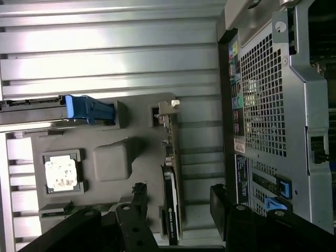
camera to the gpu at <171, 205> distance pls
Report lengths in centimetres. roughly 23.6 cm
which is deeper the bracket at <167, 108> or the surface at <16, 64> the surface at <16, 64>
Please compare the surface at <236, 71> and the surface at <305, 154> and say which is nearer to the camera. the surface at <305, 154>
In terms of distance from the camera, does the surface at <268, 62> exceed the surface at <47, 123>? Yes or no? yes
Measure the straight-line distance from the gpu at <171, 205> to the surface at <250, 91>. Report lengths in centimetres. roughly 15.9 cm
Now find how far the surface at <16, 64> is from the bracket at <167, 108>. Report lengths in centimetres. roughly 27.2 cm
How far is it from the surface at <124, 59> over to the surface at <305, 154> (centimetres)? roughly 26.3 cm
Please tell me the depth of the surface at <250, 91> as seen from the camera. Report lengths in centimetres. roughly 23.6 cm
